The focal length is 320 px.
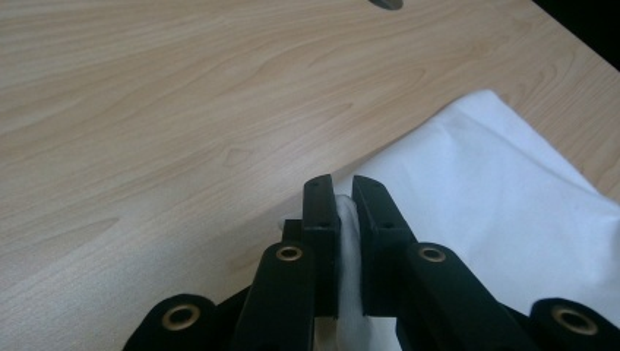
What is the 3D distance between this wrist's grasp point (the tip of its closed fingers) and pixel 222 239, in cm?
8.6

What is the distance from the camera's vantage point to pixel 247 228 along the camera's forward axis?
0.179 meters

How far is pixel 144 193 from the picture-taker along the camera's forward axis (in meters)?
0.173

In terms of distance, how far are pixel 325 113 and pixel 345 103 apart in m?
0.022

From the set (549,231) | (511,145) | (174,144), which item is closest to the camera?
(174,144)

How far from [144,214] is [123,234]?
0.014 m

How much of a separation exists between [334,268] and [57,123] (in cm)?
18.9

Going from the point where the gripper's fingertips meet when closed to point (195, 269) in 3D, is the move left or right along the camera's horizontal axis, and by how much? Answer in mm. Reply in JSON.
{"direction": "left", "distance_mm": 68}

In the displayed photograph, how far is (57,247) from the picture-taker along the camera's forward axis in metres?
0.150

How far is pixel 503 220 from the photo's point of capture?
0.752 ft

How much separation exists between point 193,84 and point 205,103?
0.018 meters

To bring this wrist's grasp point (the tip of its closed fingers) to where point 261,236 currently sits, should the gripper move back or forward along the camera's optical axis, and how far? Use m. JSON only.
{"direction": "forward", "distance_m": 0.065}

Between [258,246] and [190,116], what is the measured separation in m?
0.096

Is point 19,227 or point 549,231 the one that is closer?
point 19,227

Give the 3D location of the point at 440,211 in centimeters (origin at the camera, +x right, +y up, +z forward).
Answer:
(9.0, -2.4, 21.8)

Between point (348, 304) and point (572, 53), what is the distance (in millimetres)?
485

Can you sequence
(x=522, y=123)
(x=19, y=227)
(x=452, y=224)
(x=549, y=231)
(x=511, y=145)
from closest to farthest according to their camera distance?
(x=19, y=227), (x=452, y=224), (x=549, y=231), (x=511, y=145), (x=522, y=123)

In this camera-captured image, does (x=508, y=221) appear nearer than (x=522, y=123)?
Yes

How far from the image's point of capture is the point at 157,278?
0.155 m

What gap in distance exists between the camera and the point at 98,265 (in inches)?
5.94

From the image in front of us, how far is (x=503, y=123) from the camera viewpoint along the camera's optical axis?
28.3 centimetres

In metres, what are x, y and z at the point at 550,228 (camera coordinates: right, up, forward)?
(0.181, -0.040, 0.237)

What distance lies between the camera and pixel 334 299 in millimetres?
78

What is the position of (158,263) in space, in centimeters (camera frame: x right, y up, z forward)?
(-7.6, -4.4, 15.8)

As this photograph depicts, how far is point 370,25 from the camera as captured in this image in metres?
0.308

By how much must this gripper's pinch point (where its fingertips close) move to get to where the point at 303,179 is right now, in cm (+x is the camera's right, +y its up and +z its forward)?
(-1.4, 0.5, 9.0)

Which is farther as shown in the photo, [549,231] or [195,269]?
[549,231]
